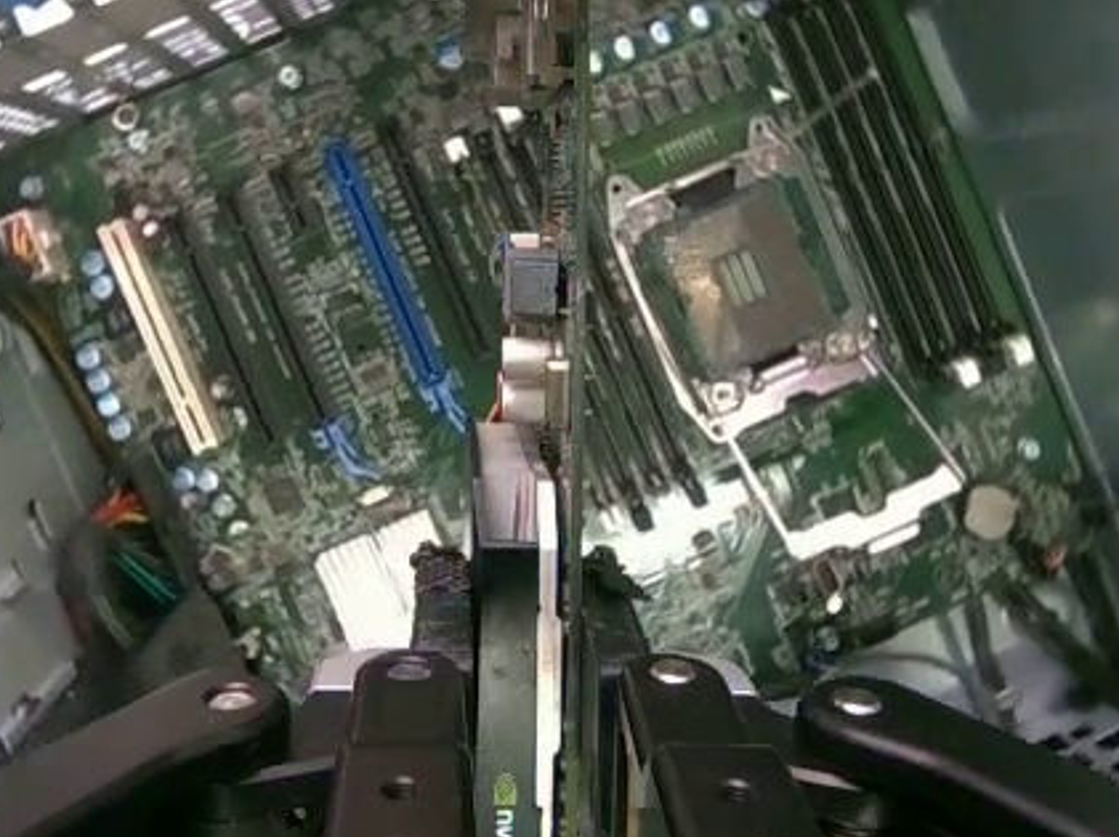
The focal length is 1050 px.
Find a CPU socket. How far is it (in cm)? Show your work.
Location: (734, 261)
Opposite edges: (697, 170), (791, 399)
Size in the image = √((791 - 697)² + (399 - 170)²) = 248 px
Actual size ≈ 8.7 cm
Depth = focal length · actual size / size in the image = 1050 · 8.7 / 248 = 36.8 cm
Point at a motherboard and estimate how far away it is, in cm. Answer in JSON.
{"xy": [825, 453], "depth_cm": 37.8}
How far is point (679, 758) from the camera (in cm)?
8.8
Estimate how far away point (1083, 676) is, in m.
0.396
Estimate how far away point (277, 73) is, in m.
0.373
